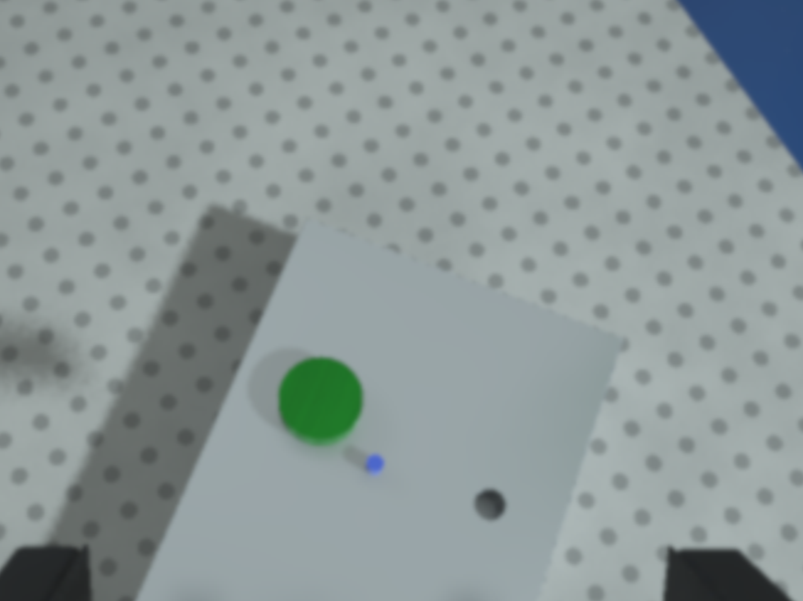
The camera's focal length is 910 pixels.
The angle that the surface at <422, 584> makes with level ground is 0°.
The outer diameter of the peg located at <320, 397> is 2.4cm.
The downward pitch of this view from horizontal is 68°.
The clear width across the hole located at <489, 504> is 0.9cm.
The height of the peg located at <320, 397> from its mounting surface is 0.8cm.
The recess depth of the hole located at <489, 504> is 1.4cm.
